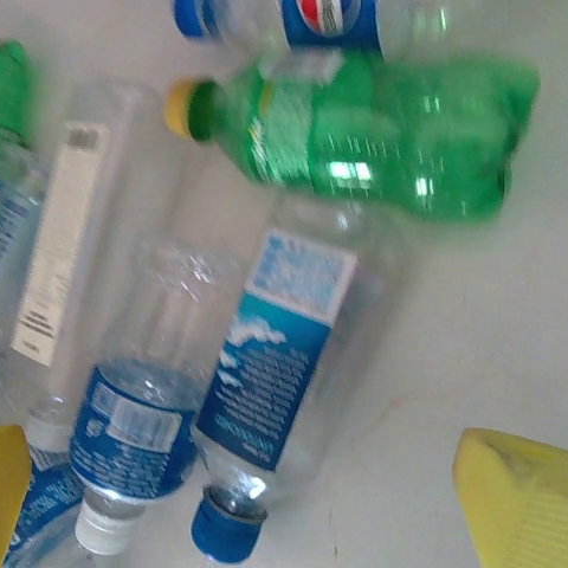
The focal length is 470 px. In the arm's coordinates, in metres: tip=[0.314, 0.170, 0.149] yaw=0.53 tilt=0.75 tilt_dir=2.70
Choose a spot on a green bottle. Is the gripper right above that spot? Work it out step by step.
Green bottle: pixel (368, 130)
Where the gripper would land: (379, 392)
Error right in the picture: about 0.011 m, ignoring height (the point only appears left of the landing spot because of the viewpoint)
Error up in the picture: about 0.099 m
Picture right, in the arm's axes = (cos(yaw), sin(yaw)) = (cos(0.53), sin(0.53)) = (0.863, 0.506)
Picture up, in the arm's axes = (-sin(yaw), cos(yaw)) = (-0.506, 0.863)
Move = error right * picture right + error up * picture up = 0.011 * (0.863, 0.506) + 0.099 * (-0.506, 0.863) = (-0.041, 0.091) m
New position = tip + move = (0.314, 0.170) + (-0.041, 0.091) = (0.273, 0.261) m
Length of the move = sqrt((-0.041)^2 + 0.091^2) = 0.100 m
Lined up (within 0.02 m)? 0.100 >= 0.02, so no
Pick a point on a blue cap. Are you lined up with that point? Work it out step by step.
Blue cap: pixel (227, 528)
Where the gripper would land: (379, 392)
Error right in the picture: about -0.058 m
Error up in the picture: about -0.057 m
Picture right, in the arm's axes = (cos(yaw), sin(yaw)) = (cos(0.53), sin(0.53)) = (0.863, 0.506)
Picture up, in the arm's axes = (-sin(yaw), cos(yaw)) = (-0.506, 0.863)
Move = error right * picture right + error up * picture up = -0.058 * (0.863, 0.506) + (-0.057) * (-0.506, 0.863) = (-0.021, -0.079) m
New position = tip + move = (0.314, 0.170) + (-0.021, -0.079) = (0.293, 0.091) m
Length of the move = sqrt((-0.021)^2 + (-0.079)^2) = 0.082 m
Lined up (within 0.02 m)? 0.082 >= 0.02, so no
